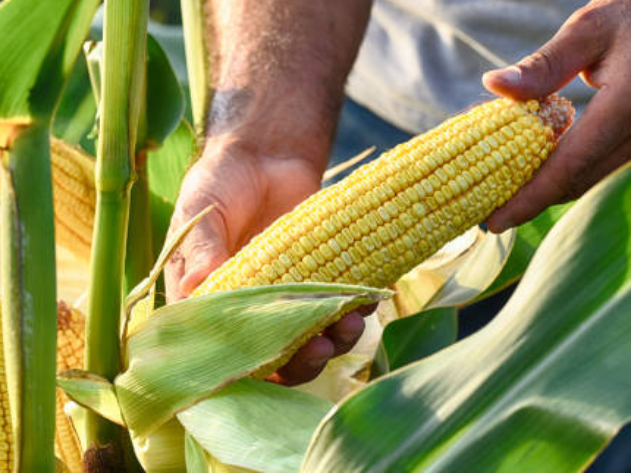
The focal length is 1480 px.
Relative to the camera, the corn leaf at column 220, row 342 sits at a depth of 68.8 centimeters.
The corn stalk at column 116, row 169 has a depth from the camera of 70.5 centimeters.
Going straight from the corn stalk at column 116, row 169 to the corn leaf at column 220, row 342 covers 9.7 centimeters.
